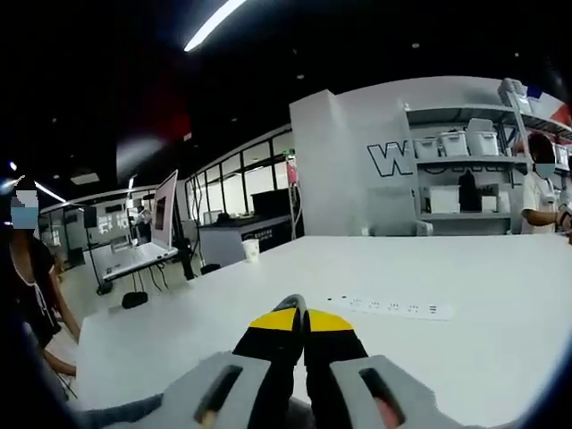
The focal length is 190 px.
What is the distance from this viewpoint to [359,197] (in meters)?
2.440

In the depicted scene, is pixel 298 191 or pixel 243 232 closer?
pixel 243 232

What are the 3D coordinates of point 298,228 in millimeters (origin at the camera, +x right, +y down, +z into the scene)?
(25, 72, 2917)

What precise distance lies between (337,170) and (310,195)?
54.1 cm

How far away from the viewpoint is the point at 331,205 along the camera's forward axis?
8.464ft

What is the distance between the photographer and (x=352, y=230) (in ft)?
8.190

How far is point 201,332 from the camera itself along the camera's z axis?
29.2 centimetres

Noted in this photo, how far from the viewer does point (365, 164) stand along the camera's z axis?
7.836 feet

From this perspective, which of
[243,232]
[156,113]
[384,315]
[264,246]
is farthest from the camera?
[264,246]

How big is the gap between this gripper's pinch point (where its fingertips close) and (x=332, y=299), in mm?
299

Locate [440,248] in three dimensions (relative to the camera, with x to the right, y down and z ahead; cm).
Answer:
(54.4, 9.3, 56.3)

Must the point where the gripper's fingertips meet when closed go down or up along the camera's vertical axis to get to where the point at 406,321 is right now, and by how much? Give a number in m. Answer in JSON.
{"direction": "down", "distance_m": 0.119}

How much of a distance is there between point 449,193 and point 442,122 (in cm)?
95.8

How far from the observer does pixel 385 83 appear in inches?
75.72

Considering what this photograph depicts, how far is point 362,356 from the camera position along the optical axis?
5.7cm

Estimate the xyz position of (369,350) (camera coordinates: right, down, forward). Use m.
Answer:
(0.108, 0.190, 0.220)

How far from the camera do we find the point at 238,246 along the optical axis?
2.183m

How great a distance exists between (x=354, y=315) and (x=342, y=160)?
2.338 metres

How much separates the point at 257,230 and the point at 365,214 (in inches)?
56.68

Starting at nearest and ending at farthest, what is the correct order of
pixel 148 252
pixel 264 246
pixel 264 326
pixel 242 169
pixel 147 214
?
pixel 264 326 → pixel 148 252 → pixel 264 246 → pixel 147 214 → pixel 242 169

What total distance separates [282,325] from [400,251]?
66.7 centimetres

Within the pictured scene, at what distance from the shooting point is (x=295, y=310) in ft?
0.326

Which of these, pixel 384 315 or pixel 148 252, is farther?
pixel 148 252

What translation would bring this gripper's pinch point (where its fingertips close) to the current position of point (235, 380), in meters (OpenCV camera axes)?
(-0.033, 0.000, -0.081)

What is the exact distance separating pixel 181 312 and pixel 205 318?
8.3 centimetres

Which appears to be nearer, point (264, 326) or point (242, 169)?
point (264, 326)

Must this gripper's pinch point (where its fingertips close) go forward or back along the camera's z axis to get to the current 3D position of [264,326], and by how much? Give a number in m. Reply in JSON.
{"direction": "back", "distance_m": 0.047}
